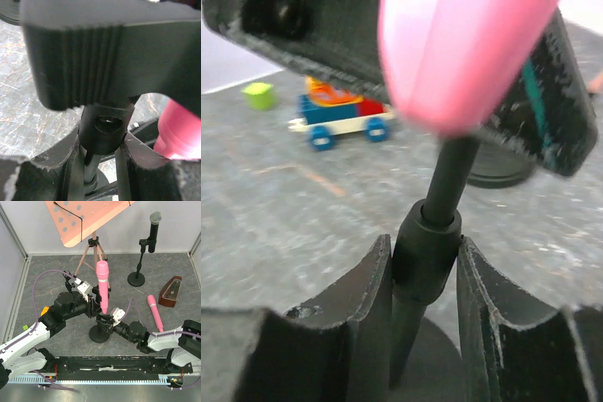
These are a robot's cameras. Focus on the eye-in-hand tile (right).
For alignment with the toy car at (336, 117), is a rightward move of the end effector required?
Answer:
no
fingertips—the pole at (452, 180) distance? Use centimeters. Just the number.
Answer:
4.6
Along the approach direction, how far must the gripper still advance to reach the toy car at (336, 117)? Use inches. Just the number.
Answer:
9.8
